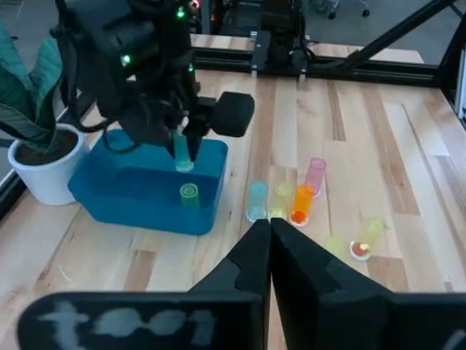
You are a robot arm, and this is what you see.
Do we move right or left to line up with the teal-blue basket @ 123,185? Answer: Left
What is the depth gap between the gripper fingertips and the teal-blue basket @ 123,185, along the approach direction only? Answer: 0.338 metres
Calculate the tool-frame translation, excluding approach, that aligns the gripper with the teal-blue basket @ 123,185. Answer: Left 0.190 metres, down 0.114 metres
